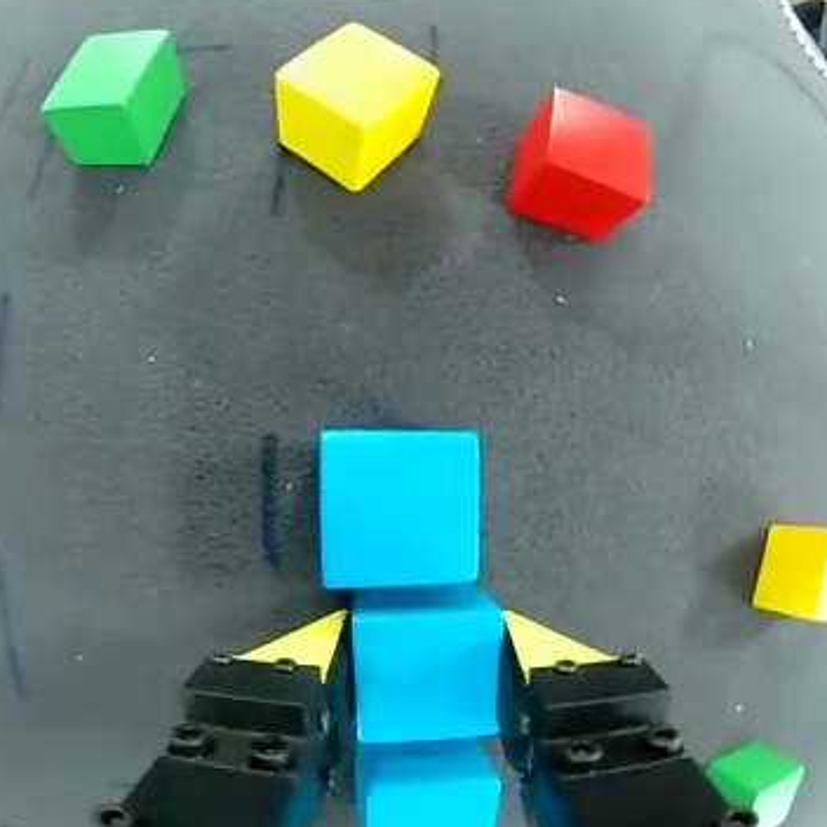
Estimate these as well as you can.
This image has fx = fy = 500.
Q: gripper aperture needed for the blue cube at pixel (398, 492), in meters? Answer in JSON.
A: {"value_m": 0.03}
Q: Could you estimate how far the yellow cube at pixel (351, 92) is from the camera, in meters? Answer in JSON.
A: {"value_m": 0.10}
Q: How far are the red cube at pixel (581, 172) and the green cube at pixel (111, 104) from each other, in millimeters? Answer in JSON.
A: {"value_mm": 121}
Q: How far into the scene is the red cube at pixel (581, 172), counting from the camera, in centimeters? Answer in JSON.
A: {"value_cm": 11}
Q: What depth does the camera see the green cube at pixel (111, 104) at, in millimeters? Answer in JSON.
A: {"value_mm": 85}
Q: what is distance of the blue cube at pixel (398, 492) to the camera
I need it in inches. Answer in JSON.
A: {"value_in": 4}
